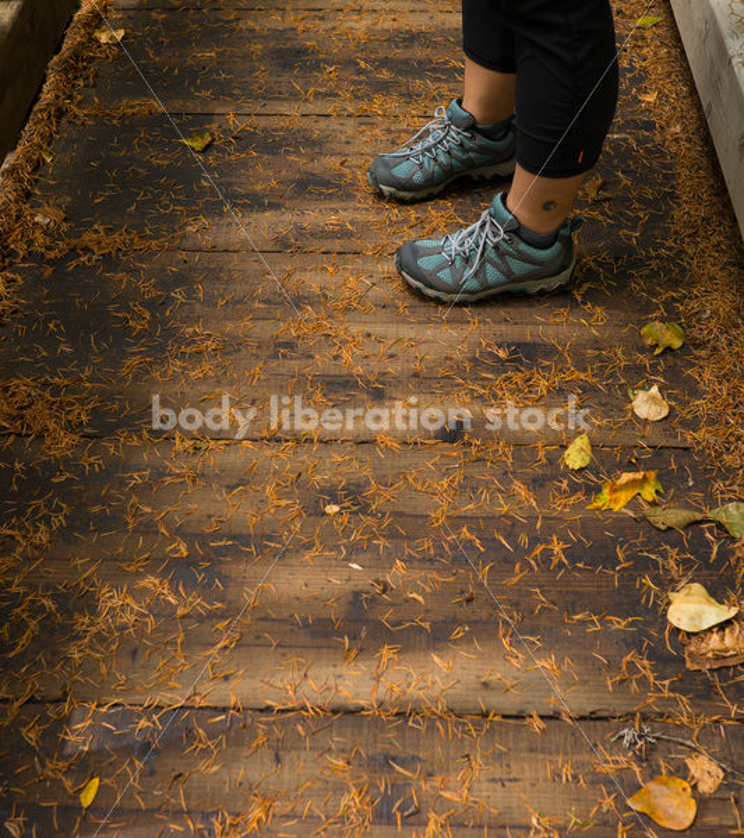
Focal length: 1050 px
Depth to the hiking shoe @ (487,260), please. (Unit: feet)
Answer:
5.1 feet
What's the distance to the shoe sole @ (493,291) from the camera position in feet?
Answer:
5.1 feet
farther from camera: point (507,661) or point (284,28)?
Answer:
point (284,28)
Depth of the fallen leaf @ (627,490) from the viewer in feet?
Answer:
4.5 feet
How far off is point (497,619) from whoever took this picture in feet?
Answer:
4.2 feet
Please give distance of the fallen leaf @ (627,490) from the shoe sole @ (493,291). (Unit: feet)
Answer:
1.2 feet
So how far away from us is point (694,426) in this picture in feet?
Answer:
4.7 feet
